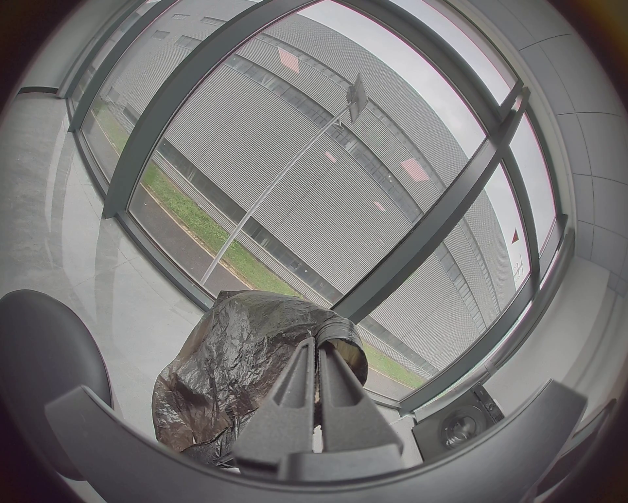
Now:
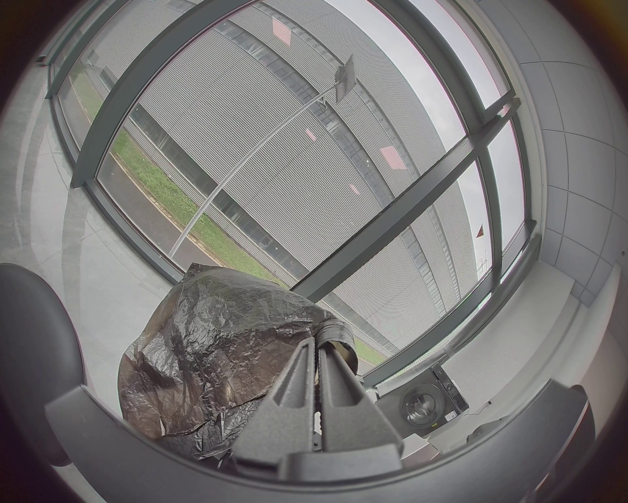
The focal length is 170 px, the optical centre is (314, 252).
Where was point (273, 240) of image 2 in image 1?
[302, 263]
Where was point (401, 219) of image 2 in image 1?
[431, 232]
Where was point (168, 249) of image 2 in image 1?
[201, 275]
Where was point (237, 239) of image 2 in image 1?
[267, 264]
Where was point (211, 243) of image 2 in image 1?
[242, 268]
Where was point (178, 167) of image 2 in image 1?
[207, 197]
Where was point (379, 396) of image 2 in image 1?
[416, 421]
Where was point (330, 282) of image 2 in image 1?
[366, 306]
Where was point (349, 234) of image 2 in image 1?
[378, 252]
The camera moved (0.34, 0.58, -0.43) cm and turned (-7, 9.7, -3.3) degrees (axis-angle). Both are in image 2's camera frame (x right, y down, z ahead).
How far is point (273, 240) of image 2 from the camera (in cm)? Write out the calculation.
In image 1: (302, 263)
Lens distortion: small
Corrected for the turn = (302, 263) rotated by (7, -9.7, 3.3) degrees = (272, 241)
Disparity in x = 272 - 273 = -1 px, too small to triangulate
Depth ≈ 82.5 cm
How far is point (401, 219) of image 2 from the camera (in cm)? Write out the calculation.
In image 1: (431, 232)
Lens distortion: too large to triangulate
Depth ≈ 79.8 cm
